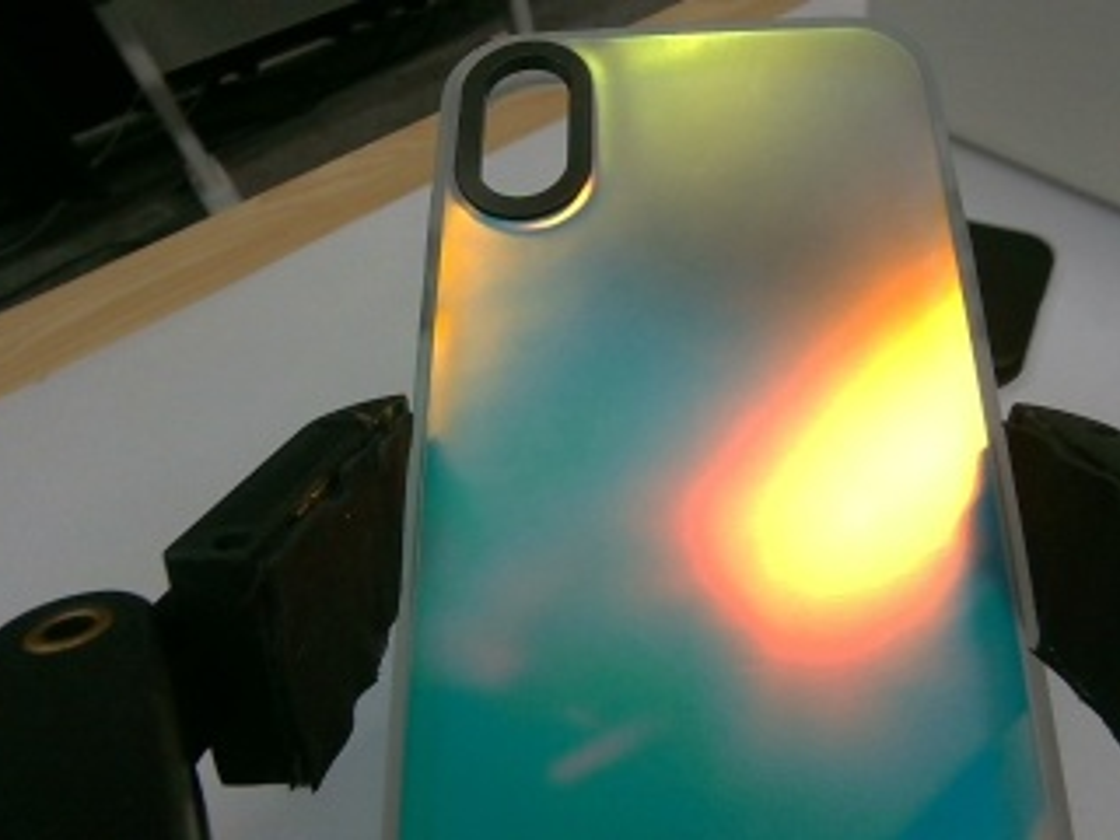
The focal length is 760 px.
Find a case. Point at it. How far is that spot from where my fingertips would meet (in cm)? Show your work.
Where the fingertips would meet: at (703, 465), depth: about 11.2 cm
Case: at (698, 488), depth: about 8.1 cm
Ahead = object depth - fingertip depth = 8.1 - 11.2 = -3.1 cm
Right of the fingertips: about -0.3 cm
Down from the fingertips: about 0.1 cm
Distance = sqrt(ahead^2 + right^2 + down^2) = sqrt((-3.1)^2 + (-0.3)^2 + 0.1^2) = 3.1 cm
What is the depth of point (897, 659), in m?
0.077
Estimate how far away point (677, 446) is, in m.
0.082
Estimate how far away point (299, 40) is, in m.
1.834
